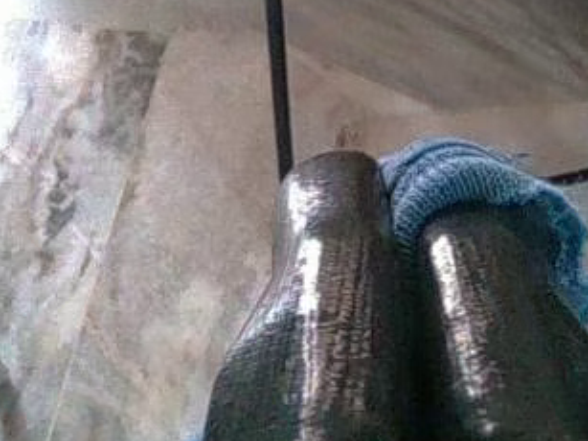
what's the gap in depth from the point at x=179, y=324 to the point at x=159, y=92
(A) 29.2 centimeters
(B) 18.7 centimeters
(C) 7.7 centimeters
(D) 12.0 centimeters
(B) 18.7 centimeters
How much depth separates the point at x=219, y=277 from the point at x=535, y=140?
(A) 7.0 centimeters
(B) 14.4 centimeters
(C) 59.5 centimeters
(D) 29.2 centimeters
(B) 14.4 centimeters
If you measured from the camera, would the point at x=14, y=397 or the point at x=384, y=300 be closer?
(A) the point at x=384, y=300
(B) the point at x=14, y=397
(A) the point at x=384, y=300
dist the point at x=159, y=92 to the point at x=179, y=324?
(A) 33.8 centimeters
(B) 57.3 centimeters
(A) 33.8 centimeters
What depth would a depth sensor at the camera report for the point at x=475, y=257?
(A) 7.0 centimeters
(B) 3.4 centimeters
(A) 7.0 centimeters
